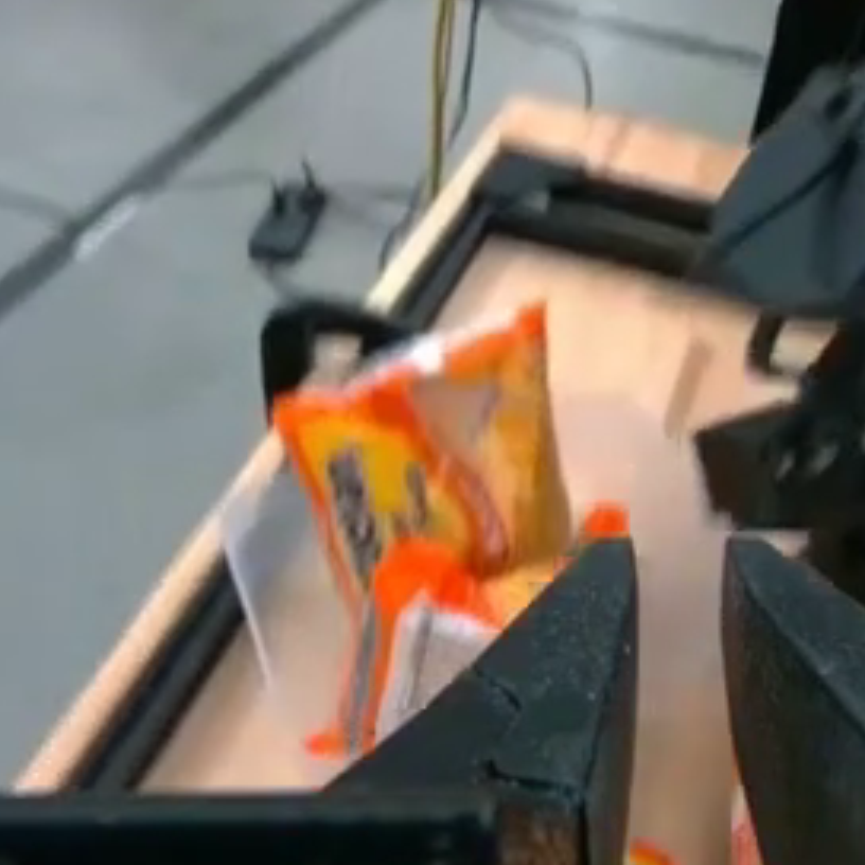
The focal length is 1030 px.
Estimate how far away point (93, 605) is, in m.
1.39
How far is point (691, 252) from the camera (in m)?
0.63
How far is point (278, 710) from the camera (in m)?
0.41
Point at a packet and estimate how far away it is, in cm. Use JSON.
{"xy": [421, 443], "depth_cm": 39.3}
